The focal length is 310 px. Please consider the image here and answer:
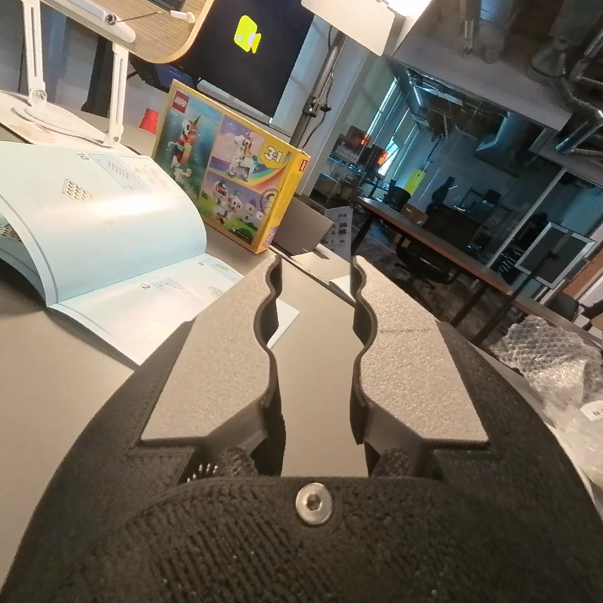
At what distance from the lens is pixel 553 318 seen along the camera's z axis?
6.558 feet

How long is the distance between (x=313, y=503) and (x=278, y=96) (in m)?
2.452

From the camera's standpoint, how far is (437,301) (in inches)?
127.46

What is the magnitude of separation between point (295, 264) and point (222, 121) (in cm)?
20.6

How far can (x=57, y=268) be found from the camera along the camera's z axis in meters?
0.207

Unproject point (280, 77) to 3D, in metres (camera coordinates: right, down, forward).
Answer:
(-0.123, -1.456, 1.955)

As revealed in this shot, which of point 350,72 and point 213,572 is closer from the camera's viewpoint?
point 213,572

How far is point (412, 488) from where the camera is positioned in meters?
0.053

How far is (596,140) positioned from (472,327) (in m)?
3.253

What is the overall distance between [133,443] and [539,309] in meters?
2.588

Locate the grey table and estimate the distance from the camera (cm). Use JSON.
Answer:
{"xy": [4, 377], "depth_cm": 16.2}

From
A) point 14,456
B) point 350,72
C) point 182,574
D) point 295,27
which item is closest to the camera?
point 182,574

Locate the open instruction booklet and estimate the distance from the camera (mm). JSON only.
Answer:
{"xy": [77, 220], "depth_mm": 225}

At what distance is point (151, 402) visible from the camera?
0.074 meters

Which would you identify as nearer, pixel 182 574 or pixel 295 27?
pixel 182 574

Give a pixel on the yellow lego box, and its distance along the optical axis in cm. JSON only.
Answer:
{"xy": [226, 171], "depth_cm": 39.8}

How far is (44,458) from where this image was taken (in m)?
0.143

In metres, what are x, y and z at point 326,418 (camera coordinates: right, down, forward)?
(0.020, 0.085, 0.235)

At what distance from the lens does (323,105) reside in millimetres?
654

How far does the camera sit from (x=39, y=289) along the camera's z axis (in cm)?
20.2
